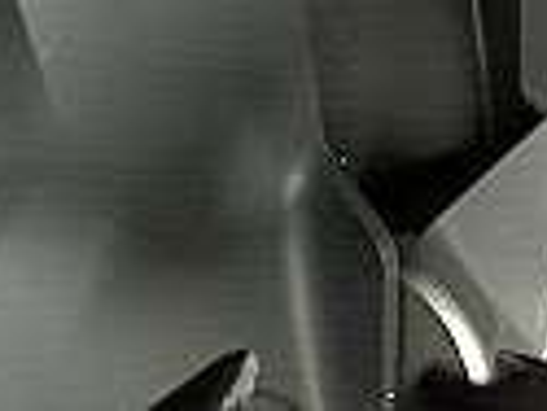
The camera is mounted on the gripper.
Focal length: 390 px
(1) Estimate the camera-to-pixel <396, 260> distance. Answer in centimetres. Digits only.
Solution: 19.2
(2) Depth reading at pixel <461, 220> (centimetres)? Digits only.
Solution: 17.6
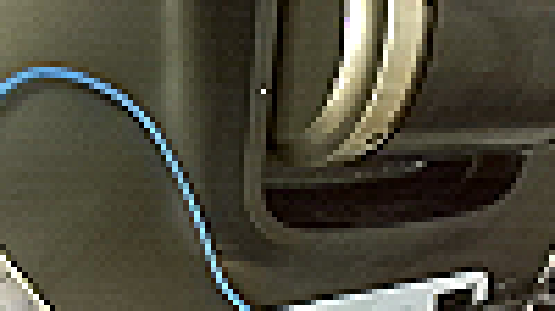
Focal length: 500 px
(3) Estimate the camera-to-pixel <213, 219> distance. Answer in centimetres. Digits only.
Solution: 25.9
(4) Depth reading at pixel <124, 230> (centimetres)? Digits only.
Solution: 24.1
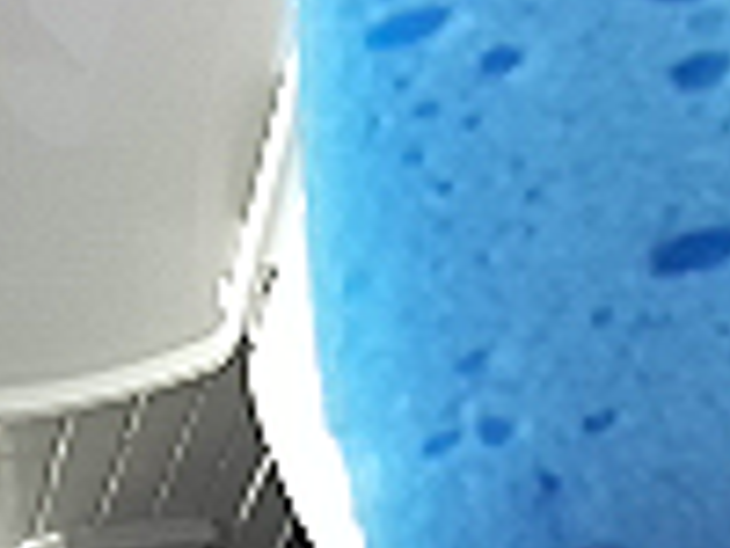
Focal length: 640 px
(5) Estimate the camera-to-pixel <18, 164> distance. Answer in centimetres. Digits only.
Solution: 35.4
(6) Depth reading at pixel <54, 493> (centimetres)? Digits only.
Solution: 85.6
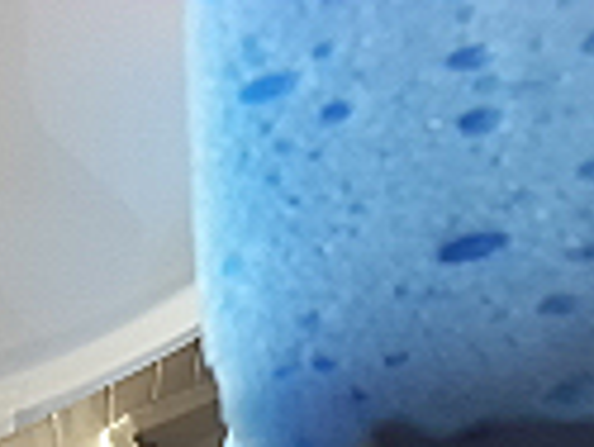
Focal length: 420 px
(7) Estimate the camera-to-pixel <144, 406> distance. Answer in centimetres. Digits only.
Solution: 69.9
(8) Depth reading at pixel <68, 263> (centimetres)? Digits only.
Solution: 15.7
